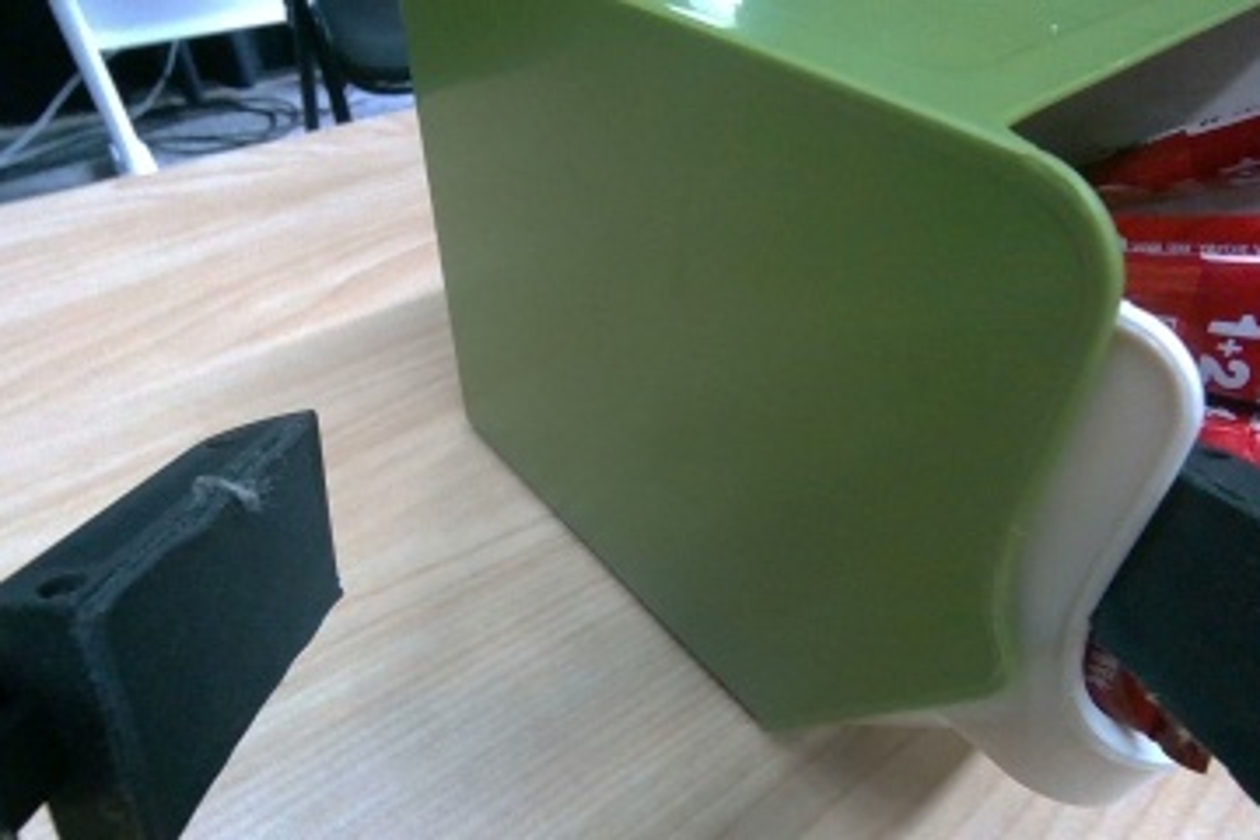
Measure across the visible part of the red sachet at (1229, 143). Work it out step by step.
Real span ~ 1.5 cm
Edge pixels: (1222, 116), (1240, 183)
Span in the image = sqrt((1240 - 1222)**2 + (183 - 116)**2) = 69 px
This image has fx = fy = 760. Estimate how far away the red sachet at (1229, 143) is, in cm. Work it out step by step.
Depth = focal length * real span / span in the image = 760 * 1.5 / 69 = 16.5 cm
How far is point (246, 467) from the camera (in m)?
0.07
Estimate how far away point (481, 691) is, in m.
0.17
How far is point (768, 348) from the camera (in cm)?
10.6
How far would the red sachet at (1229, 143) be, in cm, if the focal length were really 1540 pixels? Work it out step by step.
Depth = focal length * real span / span in the image = 1540 * 1.5 / 69 = 33.5 cm
